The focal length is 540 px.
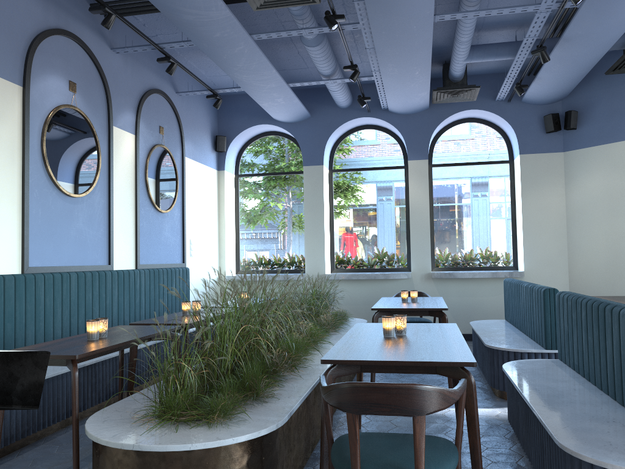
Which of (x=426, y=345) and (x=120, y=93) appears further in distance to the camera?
(x=120, y=93)

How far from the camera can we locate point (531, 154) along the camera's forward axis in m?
7.80

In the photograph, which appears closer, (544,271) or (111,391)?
(111,391)

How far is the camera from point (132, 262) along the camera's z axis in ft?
19.9

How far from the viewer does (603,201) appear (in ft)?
23.7

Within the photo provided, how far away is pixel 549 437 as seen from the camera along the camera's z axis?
2.51 metres

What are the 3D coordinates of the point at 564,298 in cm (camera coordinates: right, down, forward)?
(175, 45, 377)

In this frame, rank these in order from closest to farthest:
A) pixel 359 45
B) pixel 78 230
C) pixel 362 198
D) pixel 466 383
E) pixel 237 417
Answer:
pixel 466 383
pixel 237 417
pixel 78 230
pixel 359 45
pixel 362 198

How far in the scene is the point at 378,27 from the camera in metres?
5.17

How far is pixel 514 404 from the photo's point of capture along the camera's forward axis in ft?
11.4

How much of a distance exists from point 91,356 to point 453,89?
5757mm

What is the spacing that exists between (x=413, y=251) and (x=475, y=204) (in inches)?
51.4

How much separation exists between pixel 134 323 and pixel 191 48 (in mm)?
4012

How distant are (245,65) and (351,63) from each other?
1211 millimetres

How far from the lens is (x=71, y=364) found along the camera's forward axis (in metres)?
2.81

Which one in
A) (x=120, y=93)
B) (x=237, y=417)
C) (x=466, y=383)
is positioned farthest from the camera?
(x=120, y=93)

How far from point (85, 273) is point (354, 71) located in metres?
3.64

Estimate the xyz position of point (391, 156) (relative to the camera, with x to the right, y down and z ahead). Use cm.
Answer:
(127, -126, 869)

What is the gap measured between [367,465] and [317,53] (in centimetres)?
504

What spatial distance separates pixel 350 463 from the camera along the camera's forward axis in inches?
79.1

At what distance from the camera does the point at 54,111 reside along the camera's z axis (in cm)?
478

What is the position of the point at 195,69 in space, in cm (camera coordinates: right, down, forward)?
(-163, -230, 755)
